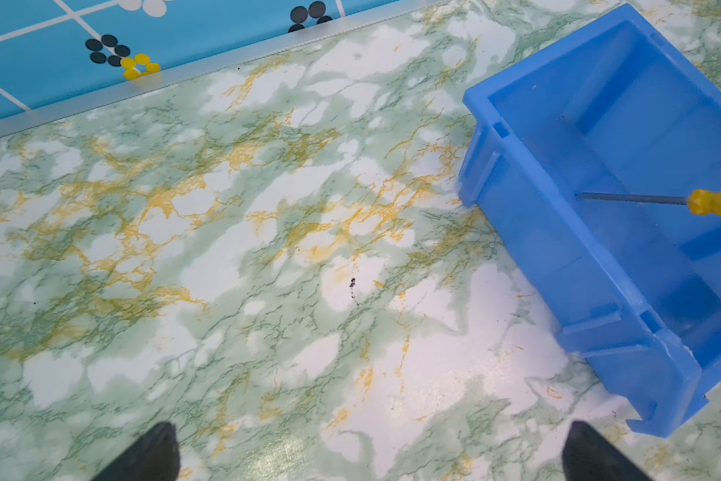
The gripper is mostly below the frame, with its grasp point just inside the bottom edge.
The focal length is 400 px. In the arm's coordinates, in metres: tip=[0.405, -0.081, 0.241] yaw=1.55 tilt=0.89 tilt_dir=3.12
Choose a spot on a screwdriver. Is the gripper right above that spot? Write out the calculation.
Screwdriver: at (706, 202)
Spot straight below the gripper: (360, 421)
Offset right in the picture: about 0.223 m
Offset up in the picture: about 0.121 m
Picture right, in the arm's axes = (cos(yaw), sin(yaw)) = (cos(1.55), sin(1.55)) = (0.021, 1.000)
Picture up, in the arm's axes = (-sin(yaw), cos(yaw)) = (-1.000, 0.021)
Move = offset right * picture right + offset up * picture up = 0.223 * (0.021, 1.000) + 0.121 * (-1.000, 0.021) = (-0.116, 0.226) m
Target = tip + move = (0.405, -0.081) + (-0.116, 0.226) = (0.289, 0.145) m
Distance to move = sqrt((-0.116)^2 + 0.226^2) = 0.254 m
Lined up (within 0.02 m)? 0.254 >= 0.02, so no
